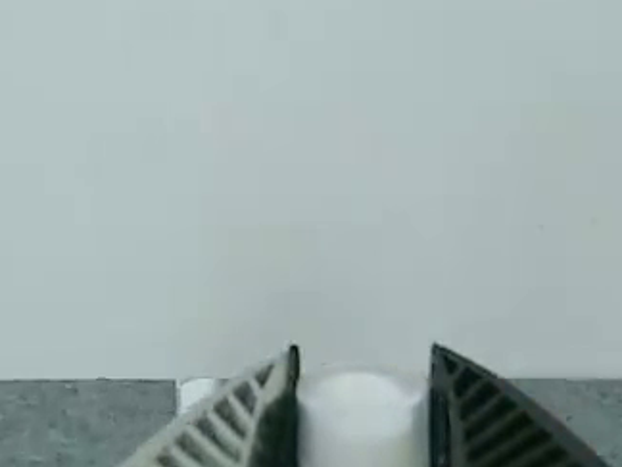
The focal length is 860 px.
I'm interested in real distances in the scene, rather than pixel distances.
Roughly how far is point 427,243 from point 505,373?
0.142 metres

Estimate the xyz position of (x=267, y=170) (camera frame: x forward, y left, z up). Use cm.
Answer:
(52.1, 2.5, 3.8)

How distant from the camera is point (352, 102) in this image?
506 millimetres

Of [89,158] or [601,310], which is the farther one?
[601,310]

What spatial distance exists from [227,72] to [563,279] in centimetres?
28.2

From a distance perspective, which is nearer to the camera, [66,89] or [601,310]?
[66,89]

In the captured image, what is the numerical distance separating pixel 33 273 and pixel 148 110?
124 millimetres

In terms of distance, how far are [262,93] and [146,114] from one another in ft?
0.210

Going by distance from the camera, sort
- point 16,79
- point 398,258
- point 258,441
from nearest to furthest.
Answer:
point 258,441
point 16,79
point 398,258

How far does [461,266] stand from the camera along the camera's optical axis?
0.582 metres

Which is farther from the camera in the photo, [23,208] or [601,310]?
[601,310]

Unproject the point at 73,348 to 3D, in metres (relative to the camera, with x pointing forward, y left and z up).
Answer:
(0.565, 0.147, -0.072)

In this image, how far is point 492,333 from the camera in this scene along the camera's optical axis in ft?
2.033

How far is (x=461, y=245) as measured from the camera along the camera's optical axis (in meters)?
0.573

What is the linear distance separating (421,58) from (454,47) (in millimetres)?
20

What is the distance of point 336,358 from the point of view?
0.606m

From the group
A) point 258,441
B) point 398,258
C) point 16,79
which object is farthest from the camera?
point 398,258

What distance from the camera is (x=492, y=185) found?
0.552m

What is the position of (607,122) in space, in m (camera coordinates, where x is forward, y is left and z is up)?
(0.539, -0.190, 0.072)

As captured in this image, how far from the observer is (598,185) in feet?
1.852

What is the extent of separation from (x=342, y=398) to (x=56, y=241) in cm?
42.1

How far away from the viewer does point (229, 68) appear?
1.589 feet

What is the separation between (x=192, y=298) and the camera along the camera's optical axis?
0.561 metres
